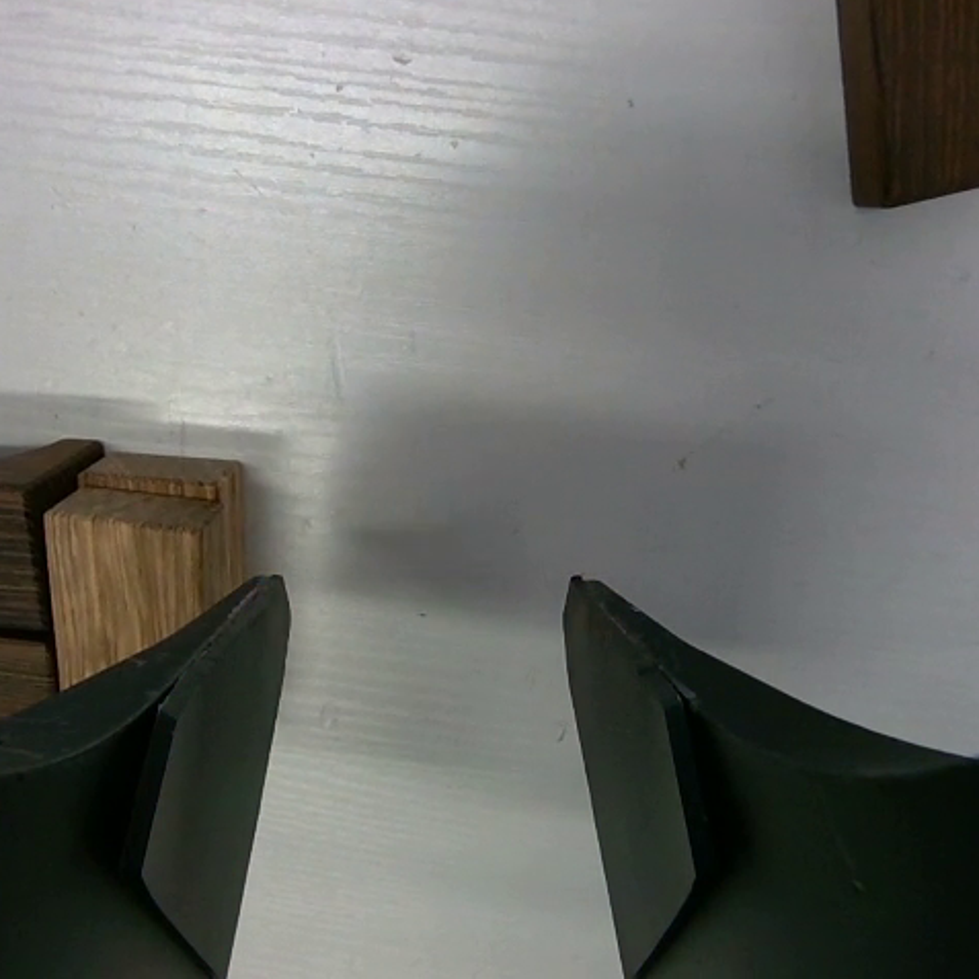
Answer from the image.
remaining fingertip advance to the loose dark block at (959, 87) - 43mm
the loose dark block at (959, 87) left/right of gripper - right
